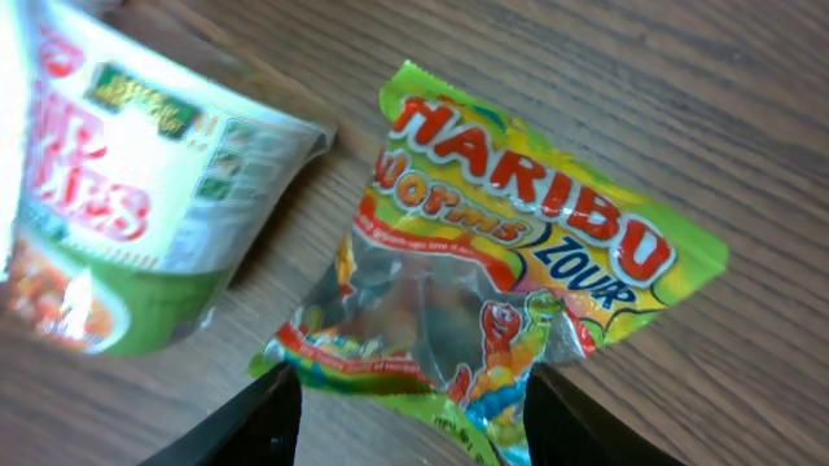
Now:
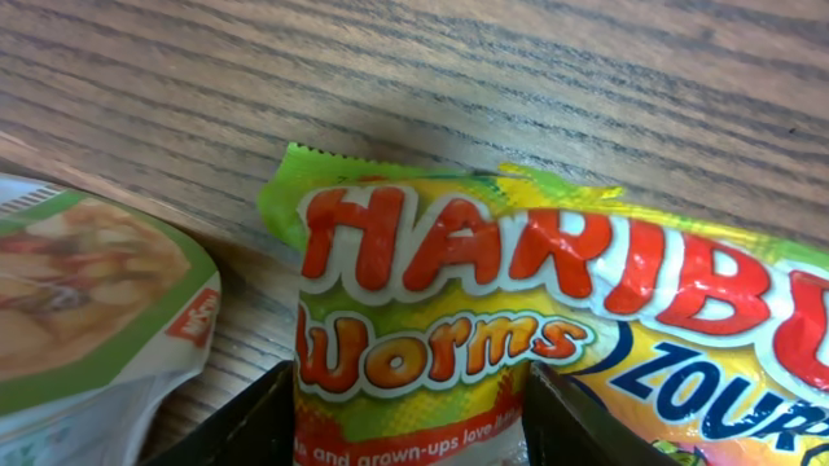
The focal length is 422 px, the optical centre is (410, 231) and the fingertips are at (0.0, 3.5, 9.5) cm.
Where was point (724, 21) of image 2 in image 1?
[654, 31]
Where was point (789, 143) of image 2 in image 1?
[681, 113]
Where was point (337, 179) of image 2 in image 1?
[426, 91]
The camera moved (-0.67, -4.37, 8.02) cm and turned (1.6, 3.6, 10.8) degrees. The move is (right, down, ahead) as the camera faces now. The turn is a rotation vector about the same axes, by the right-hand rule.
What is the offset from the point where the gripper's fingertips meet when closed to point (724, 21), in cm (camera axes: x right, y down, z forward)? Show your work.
Same point in image 1: (654, 31)
Lens distortion: small
Corrected for the turn = (654, 31) rotated by (-1.6, -3.6, -10.8) degrees = (579, 13)
Parallax in x = 579 - 724 = -145 px
Pixels from centre = 579 - 410 = 169 px
Depth = (focal length × move right - pixels from centre × move ahead) / parallax = (422 × (-0.67) - 169 × 8.02) / (-145) = (-282.74 - 1355.38) / (-145) = -1638.12 / (-145) = 11.3 cm
Right of the camera = (x - centre x) × depth / focal length = (724 - 410) × 11.3 / 422 = 8.4 cm
Down from the camera = (y - centre y) × depth / focal length = (21 - 231) × 11.3 / 422 = -5.6 cm
From the fingertips = (right, down, depth) - fingertips = (8.4, -5.6, 11.3) - (0.0, 3.5, 9.5) = (8.4, -9.1, 1.8) cm
Is that point where the fingertips would close? no
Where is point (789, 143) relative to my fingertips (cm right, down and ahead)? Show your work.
Same point in image 1: (681, 113)
Lens distortion: small
Corrected for the turn = (681, 113) rotated by (-1.6, -3.6, -10.8) degrees = (619, 85)
Parallax in x = 619 - 789 = -170 px
Pixels from centre = 619 - 410 = 209 px
Depth = (focal length × move right - pixels from centre × move ahead) / parallax = (422 × (-0.67) - 209 × 8.02) / (-170) = (-282.74 - 1676.18) / (-170) = -1958.92 / (-170) = 11.5 cm
Right of the camera ≈ 10.5 cm
Down from the camera ≈ -2.4 cm
From the fingertips = (right, down, depth) - fingertips = (10.5, -2.4, 11.5) - (0.0, 3.5, 9.5) = (10.5, -5.9, 2.0) cm
Is that point where the fingertips would close? no
